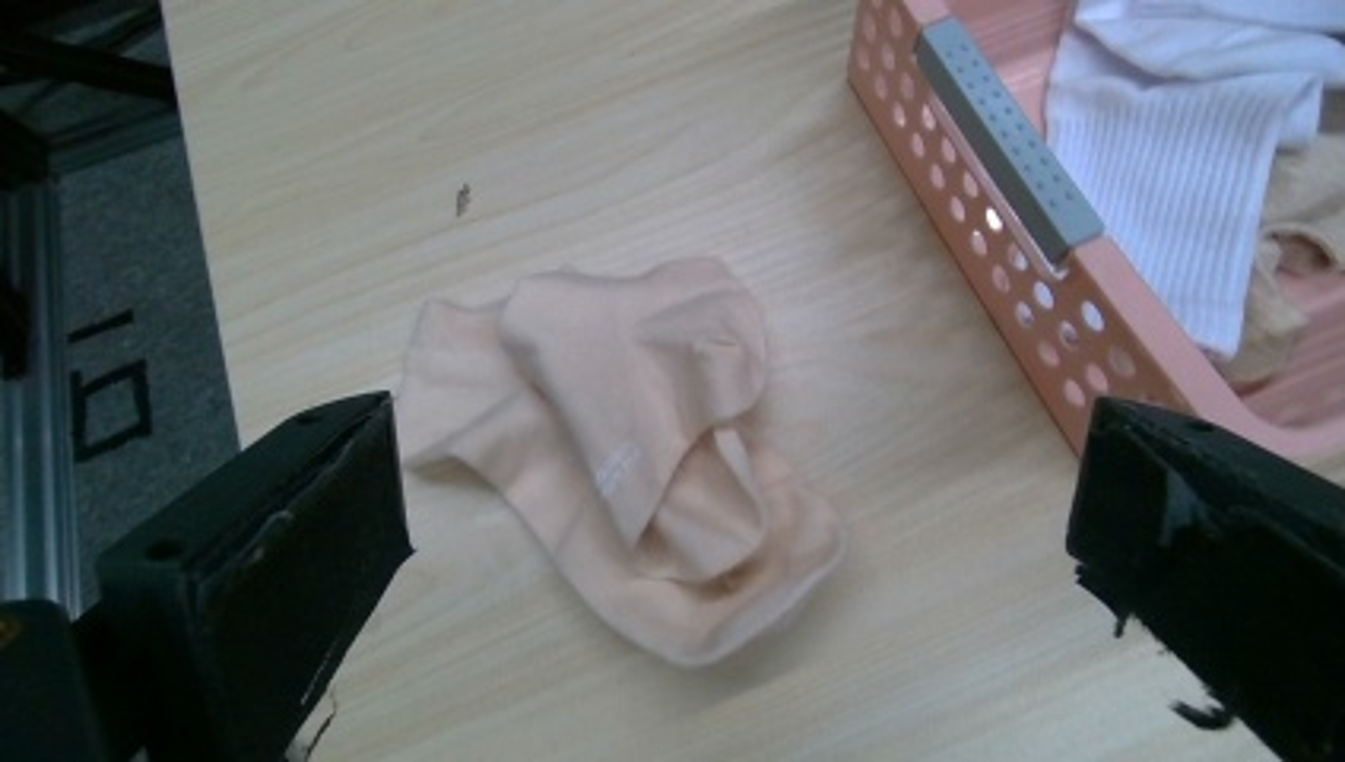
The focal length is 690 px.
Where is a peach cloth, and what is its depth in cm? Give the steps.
Pixel: (582, 388)
Opposite edges: (541, 278), (686, 664)
Size in the image = sqrt((686 - 541)^2 + (664 - 278)^2) = 412 px
True size ≈ 15.2 cm
Distance = focal length * true size / size in the image = 690 * 15.2 / 412 = 25.5 cm
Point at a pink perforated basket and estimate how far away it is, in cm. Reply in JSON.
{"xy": [1070, 344], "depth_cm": 21.5}
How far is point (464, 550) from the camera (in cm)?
24.4
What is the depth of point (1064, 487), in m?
0.23
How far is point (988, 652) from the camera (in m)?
0.22
